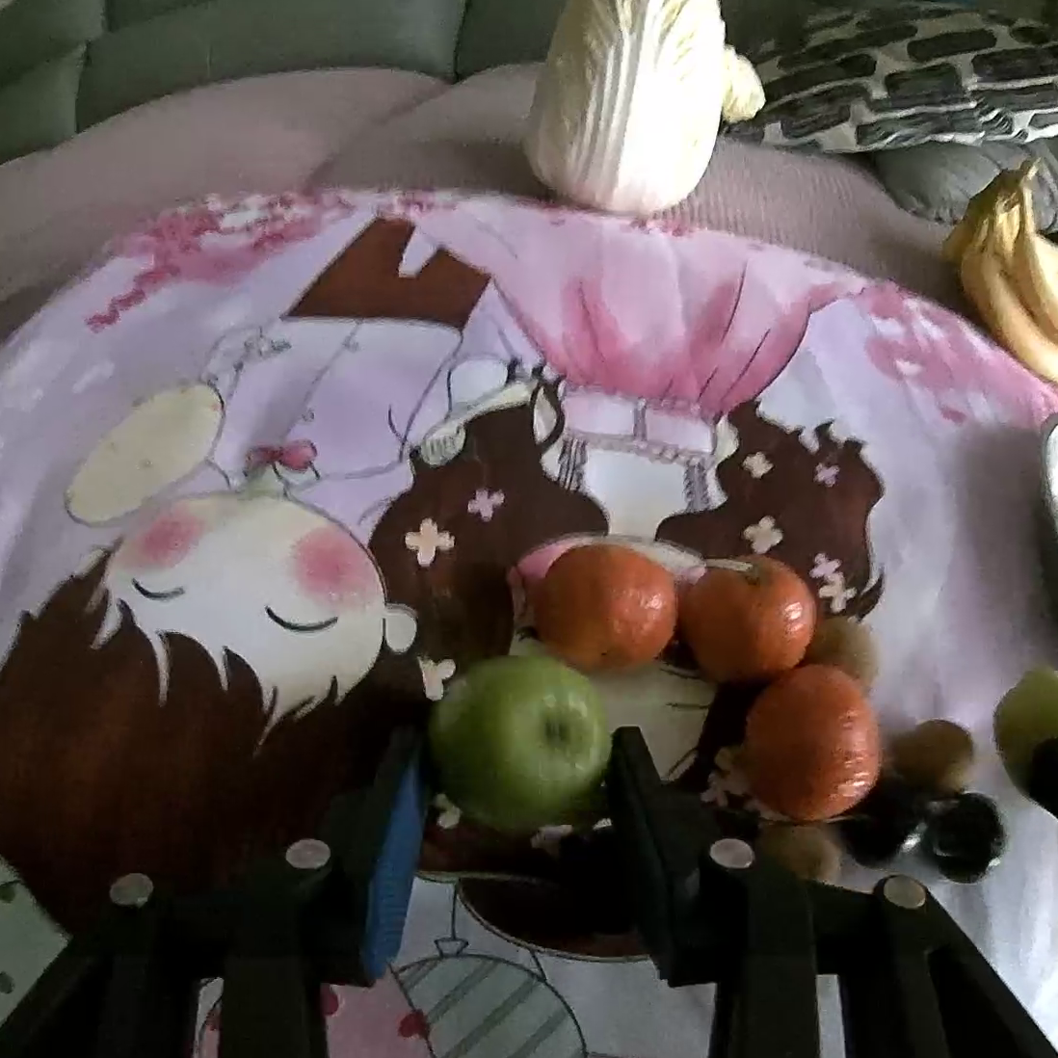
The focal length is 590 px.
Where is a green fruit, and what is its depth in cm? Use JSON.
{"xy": [520, 741], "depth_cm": 10.9}
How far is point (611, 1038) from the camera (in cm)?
11.8
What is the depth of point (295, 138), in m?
0.421
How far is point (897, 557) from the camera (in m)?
0.189
